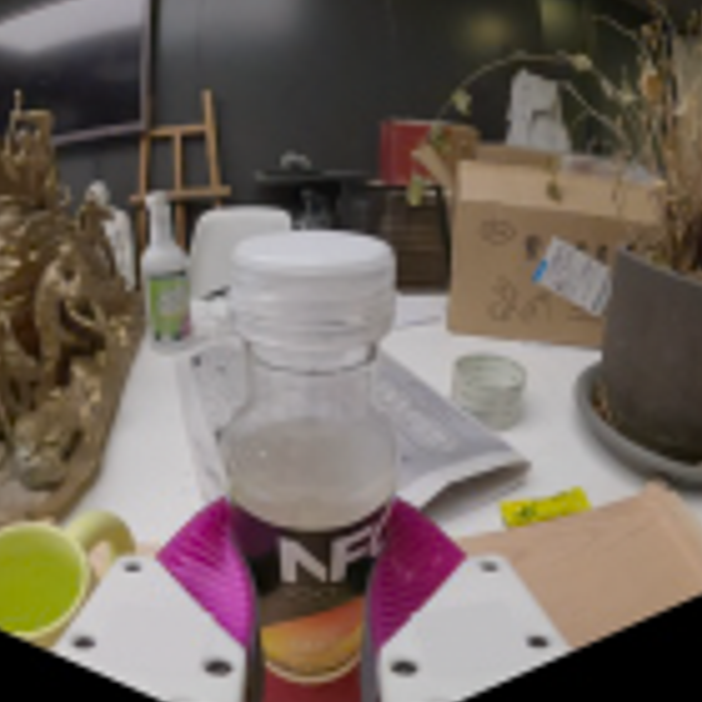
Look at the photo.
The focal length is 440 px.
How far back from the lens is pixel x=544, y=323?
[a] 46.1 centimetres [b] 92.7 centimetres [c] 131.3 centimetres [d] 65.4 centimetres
[d]
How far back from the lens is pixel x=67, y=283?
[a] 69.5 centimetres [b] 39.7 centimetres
[b]
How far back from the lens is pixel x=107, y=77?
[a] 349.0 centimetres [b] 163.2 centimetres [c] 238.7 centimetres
[b]
